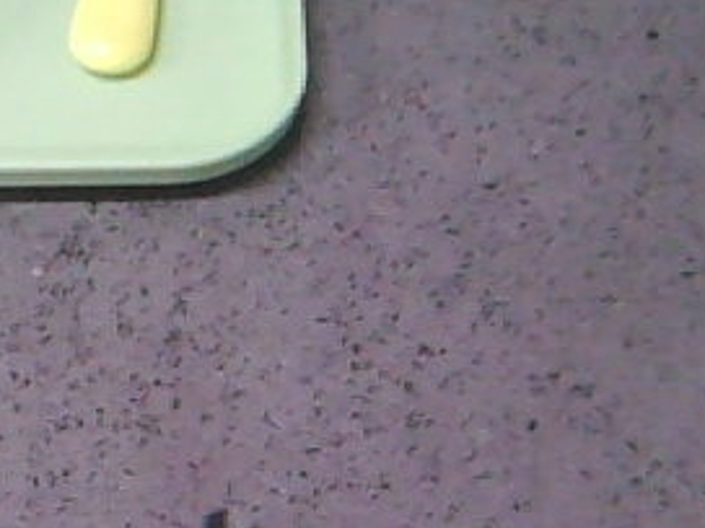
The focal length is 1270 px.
Roughly how much farther back than pixel (x=94, y=298) is pixel (x=563, y=32)?
6.9 cm
Say the depth of pixel (x=203, y=438).
27.1 cm
Please estimate how far pixel (x=532, y=166) lies from pixel (x=94, y=298).
11.5 cm
In the actual world, pixel (x=638, y=280) is how far from pixel (x=563, y=32)?
8.6 cm
What's the depth to pixel (x=680, y=221)?
32.1 cm
